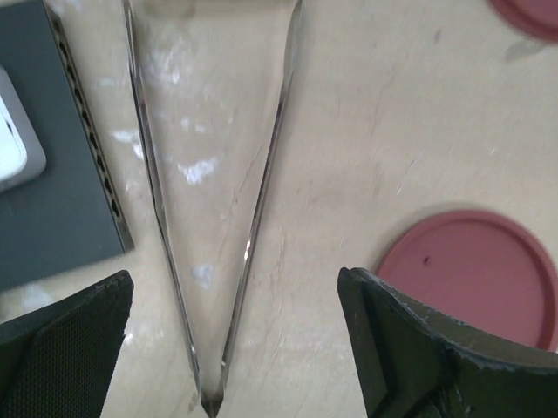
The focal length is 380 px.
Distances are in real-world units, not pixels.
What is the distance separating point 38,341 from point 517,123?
1.043ft

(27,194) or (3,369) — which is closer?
(3,369)

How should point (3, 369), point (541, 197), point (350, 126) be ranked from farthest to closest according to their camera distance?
point (541, 197) > point (350, 126) > point (3, 369)

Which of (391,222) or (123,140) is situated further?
(391,222)

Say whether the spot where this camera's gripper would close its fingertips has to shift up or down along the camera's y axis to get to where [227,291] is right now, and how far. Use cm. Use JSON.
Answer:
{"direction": "down", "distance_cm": 3.1}

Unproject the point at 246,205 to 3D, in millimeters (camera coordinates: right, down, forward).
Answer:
(-23, -2, 256)

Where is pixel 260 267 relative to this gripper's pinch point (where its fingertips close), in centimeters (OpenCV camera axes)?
(0.1, 1.5, 11.0)

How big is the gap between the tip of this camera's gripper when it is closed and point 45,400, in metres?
0.080

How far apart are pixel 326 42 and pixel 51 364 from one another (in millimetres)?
249

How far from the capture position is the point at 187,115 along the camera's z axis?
249 mm

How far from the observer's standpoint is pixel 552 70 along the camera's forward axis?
284mm

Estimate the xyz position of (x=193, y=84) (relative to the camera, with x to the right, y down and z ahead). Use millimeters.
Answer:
(-58, -83, 249)

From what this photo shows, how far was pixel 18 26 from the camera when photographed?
0.688ft

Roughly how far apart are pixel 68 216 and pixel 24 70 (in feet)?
0.291

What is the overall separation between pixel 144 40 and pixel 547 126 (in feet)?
0.968

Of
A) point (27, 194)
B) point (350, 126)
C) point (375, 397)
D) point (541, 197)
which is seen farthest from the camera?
point (541, 197)

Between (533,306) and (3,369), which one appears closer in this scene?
(3,369)

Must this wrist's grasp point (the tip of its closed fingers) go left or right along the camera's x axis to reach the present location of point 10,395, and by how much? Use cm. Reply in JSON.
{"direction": "left", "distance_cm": 3.6}

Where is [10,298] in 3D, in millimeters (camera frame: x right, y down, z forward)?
(-176, 58, 235)

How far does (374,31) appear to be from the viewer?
0.870 feet

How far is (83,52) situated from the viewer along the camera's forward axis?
23.9 cm

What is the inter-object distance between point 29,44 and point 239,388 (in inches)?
10.03

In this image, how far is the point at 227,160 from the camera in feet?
0.830

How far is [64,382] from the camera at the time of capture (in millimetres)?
88

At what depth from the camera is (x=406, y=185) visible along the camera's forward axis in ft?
0.889

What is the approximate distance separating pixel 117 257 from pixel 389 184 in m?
0.193

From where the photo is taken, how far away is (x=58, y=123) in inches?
8.42
